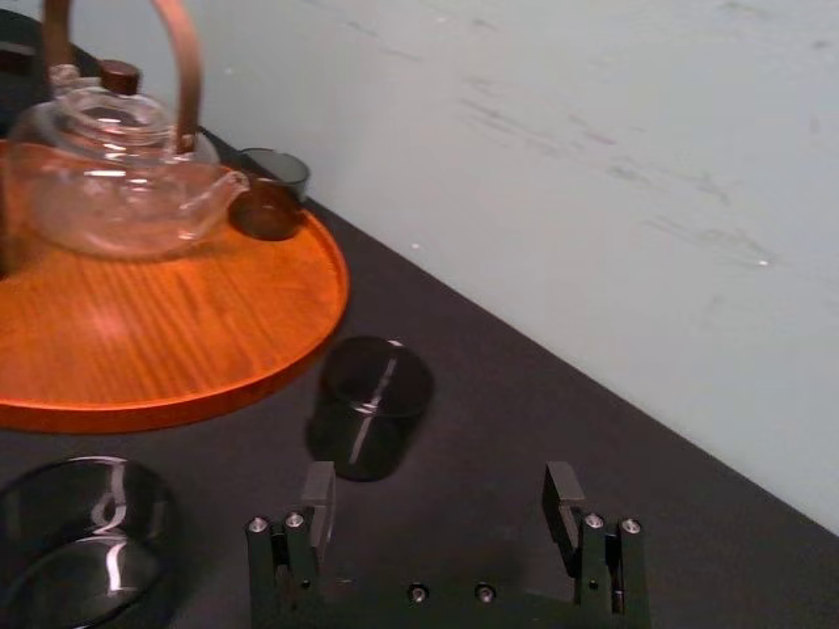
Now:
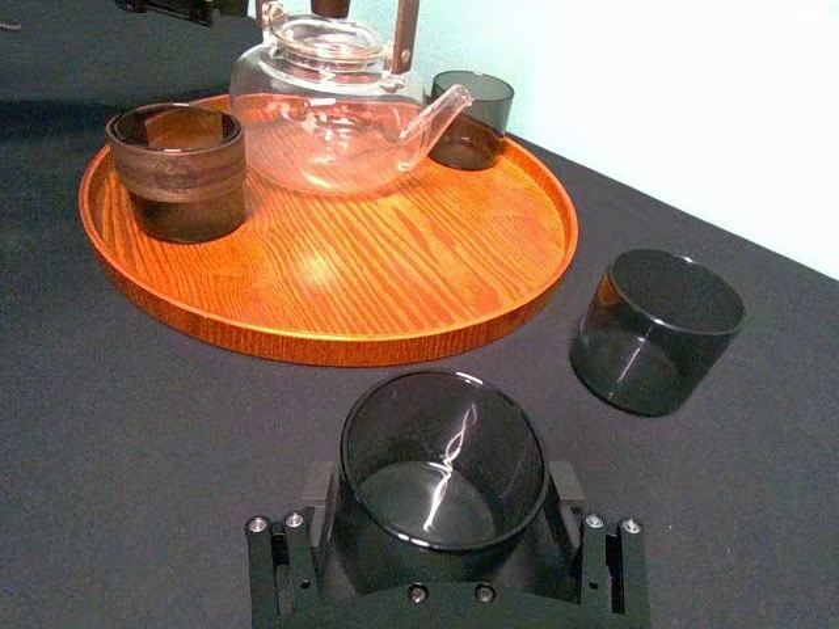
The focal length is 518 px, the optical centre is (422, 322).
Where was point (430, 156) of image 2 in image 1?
[229, 223]
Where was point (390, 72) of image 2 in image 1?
[172, 151]
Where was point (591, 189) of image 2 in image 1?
[379, 265]
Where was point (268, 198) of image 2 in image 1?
[41, 254]
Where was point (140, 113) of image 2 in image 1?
out of view
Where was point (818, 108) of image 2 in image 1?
[546, 224]
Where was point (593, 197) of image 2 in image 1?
[379, 273]
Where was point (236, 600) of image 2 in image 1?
out of view
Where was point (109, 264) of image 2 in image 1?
out of view
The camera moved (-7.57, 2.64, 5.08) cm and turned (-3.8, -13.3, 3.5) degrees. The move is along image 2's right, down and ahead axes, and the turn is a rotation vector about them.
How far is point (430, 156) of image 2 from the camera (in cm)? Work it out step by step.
In image 1: (229, 223)
Lens distortion: small
Without the rotation = (229, 223) rotated by (3.8, 13.3, -3.5) degrees = (349, 201)
Shift in x = 349 - 430 = -81 px
Pixels from centre = 349 - 422 = -73 px
Depth = (focal length * move right - pixels from centre * move ahead) / shift = (518 * (-7.57) - (-73) * 5.08) / (-81) = (-3921.26 - (-370.84)) / (-81) = -3550.42 / (-81) = 43.8 cm
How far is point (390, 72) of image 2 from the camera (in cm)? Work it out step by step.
In image 1: (172, 151)
Lens distortion: small
Without the rotation = (172, 151) rotated by (3.8, 13.3, -3.5) degrees = (294, 139)
Shift in x = 294 - 390 = -96 px
Pixels from centre = 294 - 422 = -128 px
Depth = (focal length * move right - pixels from centre * move ahead) / shift = (518 * (-7.57) - (-128) * 5.08) / (-96) = (-3921.26 - (-650.24)) / (-96) = -3271.02 / (-96) = 34.1 cm
